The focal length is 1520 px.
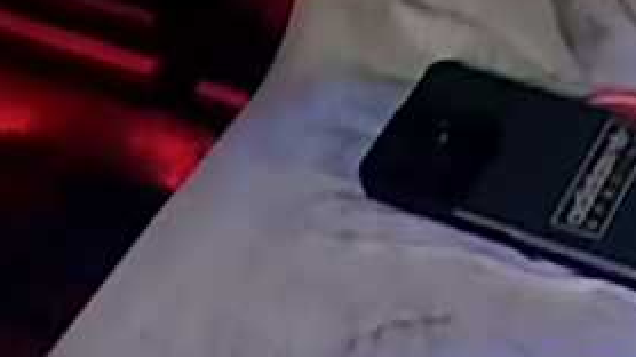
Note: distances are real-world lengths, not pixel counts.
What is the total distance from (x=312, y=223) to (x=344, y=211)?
0.015 meters

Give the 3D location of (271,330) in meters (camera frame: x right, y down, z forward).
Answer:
(-0.019, 0.062, 0.619)

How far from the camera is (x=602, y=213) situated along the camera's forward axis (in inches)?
24.58

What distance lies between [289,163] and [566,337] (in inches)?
6.16

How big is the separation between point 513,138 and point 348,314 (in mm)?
113

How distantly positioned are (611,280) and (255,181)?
0.548 ft

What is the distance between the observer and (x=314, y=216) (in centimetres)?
65.9

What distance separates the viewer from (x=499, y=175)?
0.660 meters

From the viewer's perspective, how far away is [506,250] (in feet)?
2.049

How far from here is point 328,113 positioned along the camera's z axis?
703 mm

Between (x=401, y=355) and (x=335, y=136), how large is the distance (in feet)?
0.420

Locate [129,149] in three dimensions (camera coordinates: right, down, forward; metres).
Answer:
(-0.121, -0.018, 0.998)

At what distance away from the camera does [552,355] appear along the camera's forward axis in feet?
1.946

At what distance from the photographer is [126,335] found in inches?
24.82

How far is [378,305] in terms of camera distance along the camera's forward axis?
2.041ft

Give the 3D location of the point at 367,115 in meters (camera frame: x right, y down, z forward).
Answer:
(0.022, -0.028, 0.693)

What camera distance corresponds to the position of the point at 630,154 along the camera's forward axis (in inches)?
25.30

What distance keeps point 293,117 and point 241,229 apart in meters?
0.072
